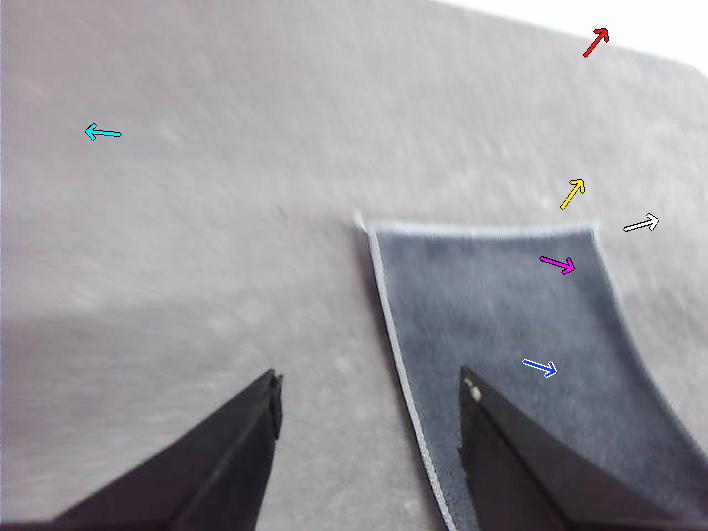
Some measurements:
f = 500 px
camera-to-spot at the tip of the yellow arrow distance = 0.528 meters
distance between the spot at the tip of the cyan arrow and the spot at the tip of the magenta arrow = 0.388 meters
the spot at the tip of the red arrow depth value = 0.740 meters
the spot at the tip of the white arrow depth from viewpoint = 0.558 meters
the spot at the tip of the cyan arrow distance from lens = 0.309 meters
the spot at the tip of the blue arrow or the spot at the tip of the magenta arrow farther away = The spot at the tip of the magenta arrow
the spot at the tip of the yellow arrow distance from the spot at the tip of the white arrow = 0.107 meters
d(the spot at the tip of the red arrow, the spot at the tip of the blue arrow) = 0.592 meters
